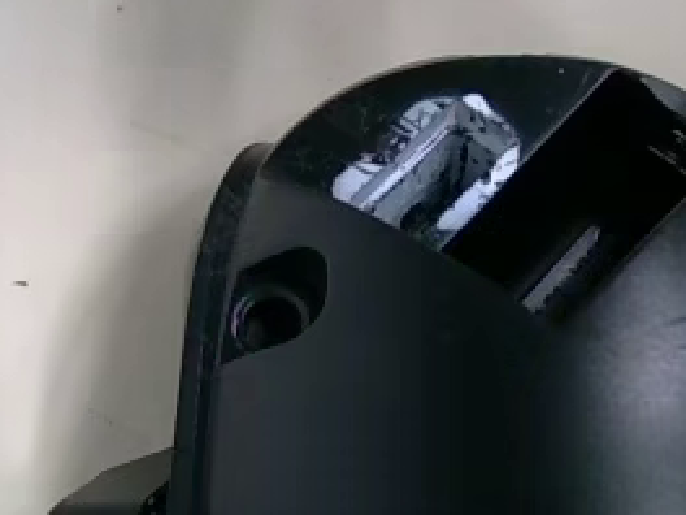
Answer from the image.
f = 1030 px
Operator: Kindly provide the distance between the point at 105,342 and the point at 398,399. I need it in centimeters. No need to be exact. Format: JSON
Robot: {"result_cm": 4}
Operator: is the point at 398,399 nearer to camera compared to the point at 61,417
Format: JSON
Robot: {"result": true}
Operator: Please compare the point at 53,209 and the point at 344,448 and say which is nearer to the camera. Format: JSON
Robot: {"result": "point at 344,448"}
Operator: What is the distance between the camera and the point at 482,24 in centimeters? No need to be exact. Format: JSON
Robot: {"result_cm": 13}
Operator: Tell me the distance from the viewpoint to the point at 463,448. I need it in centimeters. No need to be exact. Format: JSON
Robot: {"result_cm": 8}
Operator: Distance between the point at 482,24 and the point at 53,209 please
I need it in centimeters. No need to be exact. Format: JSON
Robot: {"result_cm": 5}
